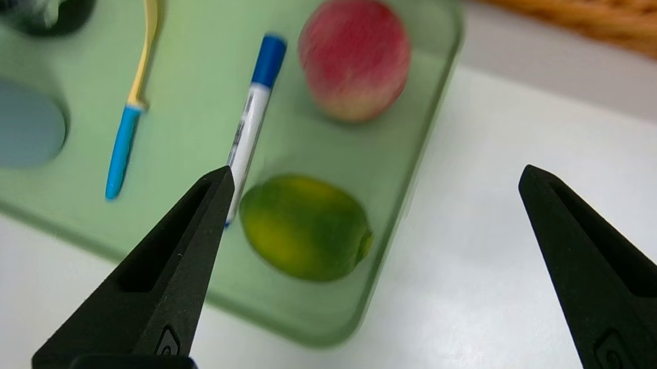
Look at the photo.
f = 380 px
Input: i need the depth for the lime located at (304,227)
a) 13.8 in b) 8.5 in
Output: b) 8.5 in
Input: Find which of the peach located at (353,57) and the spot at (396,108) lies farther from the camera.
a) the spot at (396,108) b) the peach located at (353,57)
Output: a) the spot at (396,108)
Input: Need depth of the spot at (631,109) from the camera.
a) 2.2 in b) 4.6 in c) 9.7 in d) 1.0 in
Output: c) 9.7 in
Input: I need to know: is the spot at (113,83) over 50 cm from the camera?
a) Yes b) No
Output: b) No
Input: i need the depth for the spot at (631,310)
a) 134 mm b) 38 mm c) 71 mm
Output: c) 71 mm
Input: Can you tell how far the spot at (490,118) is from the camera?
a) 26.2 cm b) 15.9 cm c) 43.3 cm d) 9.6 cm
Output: a) 26.2 cm
